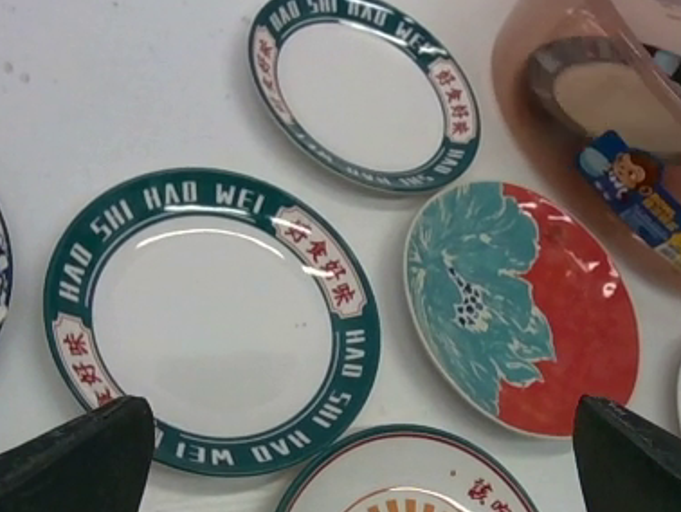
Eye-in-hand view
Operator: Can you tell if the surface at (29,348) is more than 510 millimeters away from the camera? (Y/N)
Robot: N
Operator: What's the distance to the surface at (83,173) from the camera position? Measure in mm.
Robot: It's 451 millimeters away.
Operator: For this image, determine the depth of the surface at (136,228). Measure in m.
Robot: 0.436 meters.
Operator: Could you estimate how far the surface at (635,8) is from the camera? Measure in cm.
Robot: Roughly 77.8 centimeters from the viewpoint.
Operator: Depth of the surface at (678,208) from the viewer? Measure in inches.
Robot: Close to 21.2 inches.
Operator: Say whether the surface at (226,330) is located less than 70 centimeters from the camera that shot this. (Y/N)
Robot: Y
